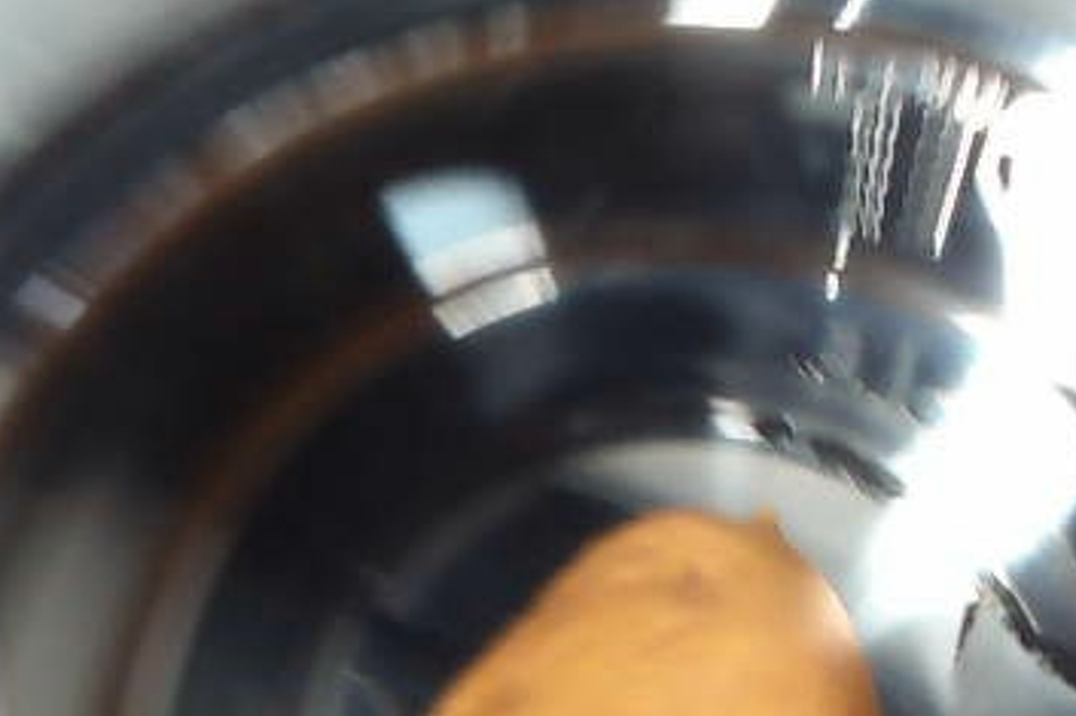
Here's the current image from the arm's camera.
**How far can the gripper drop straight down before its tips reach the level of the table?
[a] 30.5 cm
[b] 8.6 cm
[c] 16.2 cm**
[c] 16.2 cm

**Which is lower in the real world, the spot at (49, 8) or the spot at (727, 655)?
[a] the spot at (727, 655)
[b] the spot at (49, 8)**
[b] the spot at (49, 8)

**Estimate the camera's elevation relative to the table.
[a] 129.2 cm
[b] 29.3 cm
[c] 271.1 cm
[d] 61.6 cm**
[b] 29.3 cm

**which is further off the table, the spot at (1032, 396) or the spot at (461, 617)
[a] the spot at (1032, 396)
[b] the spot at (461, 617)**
[a] the spot at (1032, 396)

